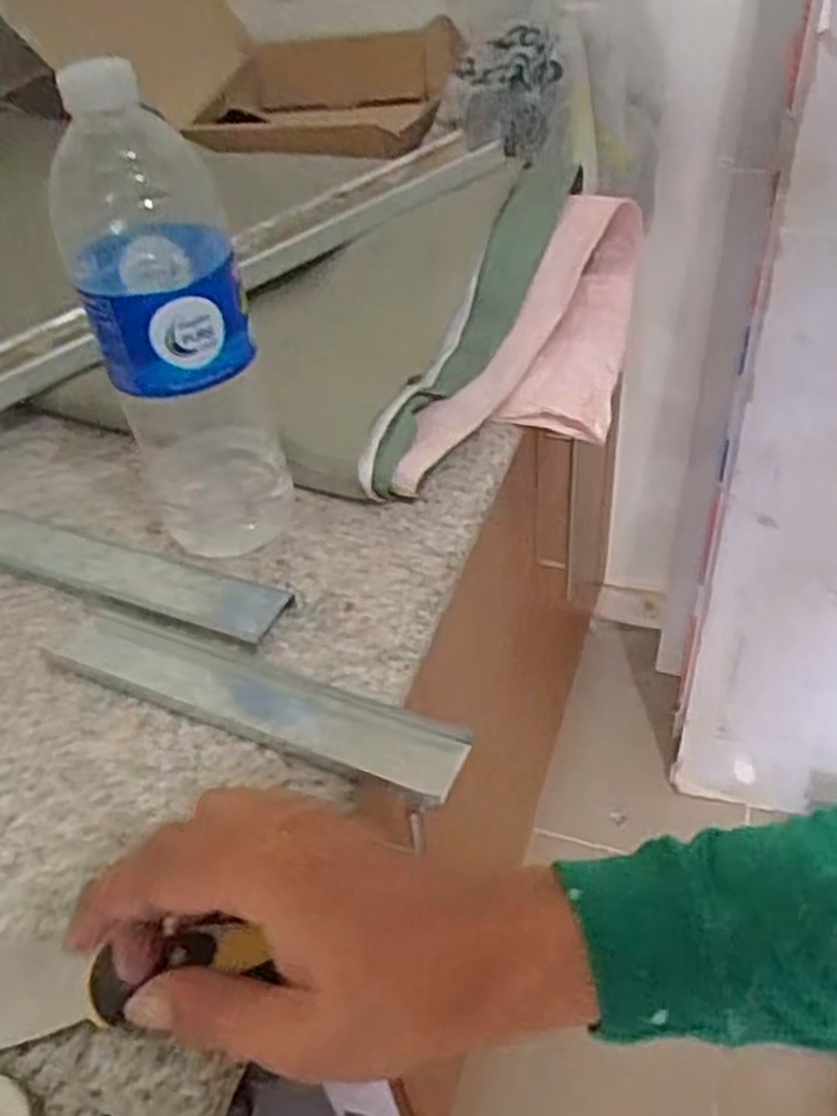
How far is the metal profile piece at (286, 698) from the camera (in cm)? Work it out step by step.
Endpoints: (70, 636), (460, 774)
Real span ≈ 20.3 cm
Span in the image = √((460 − 70)² + (774 − 636)²) = 414 px
Focal length ≈ 890 px
Distance from the camera = focal length × real span / span in the image = 890 × 20.3 / 414 = 43.6 cm
